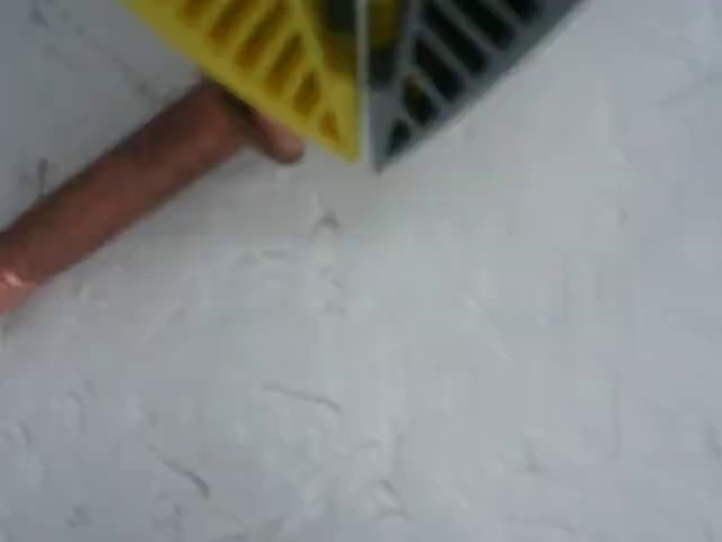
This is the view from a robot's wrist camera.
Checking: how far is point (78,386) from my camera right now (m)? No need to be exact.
0.15 m

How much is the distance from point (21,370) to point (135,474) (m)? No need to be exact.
0.05 m

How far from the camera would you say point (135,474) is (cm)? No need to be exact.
15 cm

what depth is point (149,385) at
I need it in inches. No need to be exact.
6 in

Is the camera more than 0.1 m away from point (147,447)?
yes

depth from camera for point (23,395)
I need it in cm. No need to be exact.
15 cm

